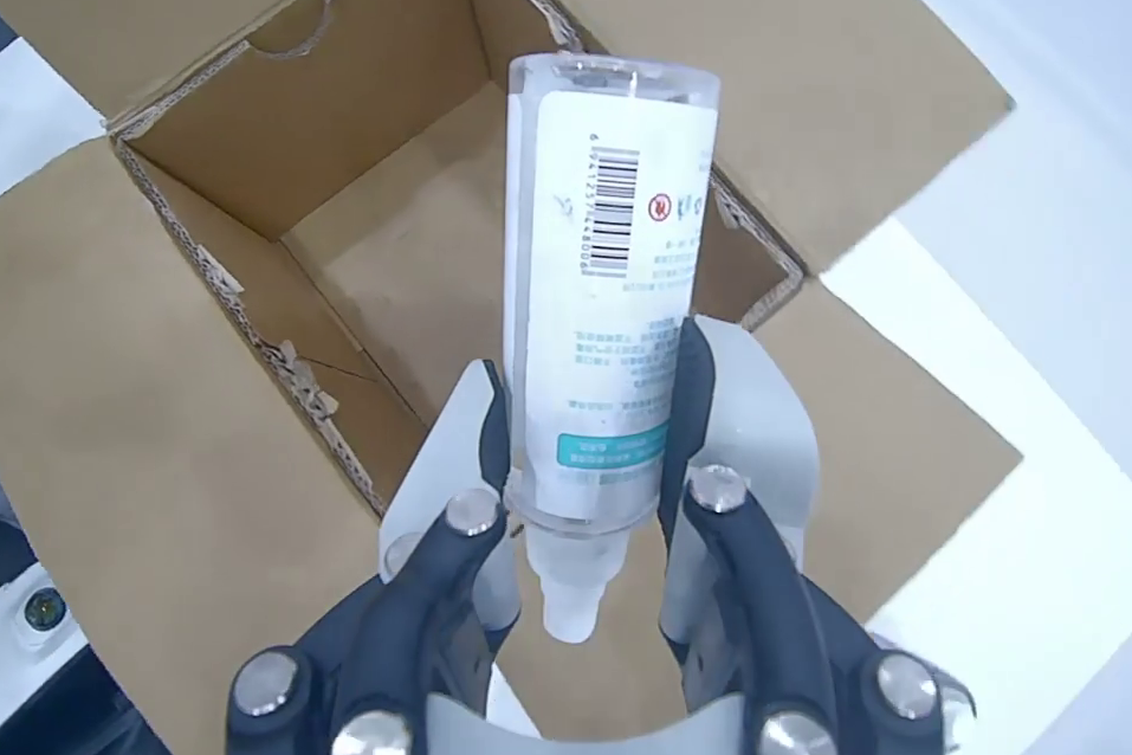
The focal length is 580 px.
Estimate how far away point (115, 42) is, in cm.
28.8
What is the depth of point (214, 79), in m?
0.313
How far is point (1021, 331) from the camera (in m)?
1.070
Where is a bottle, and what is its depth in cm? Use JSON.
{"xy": [609, 142], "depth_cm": 9.3}
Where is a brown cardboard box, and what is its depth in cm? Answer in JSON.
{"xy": [205, 337], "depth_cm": 26.7}
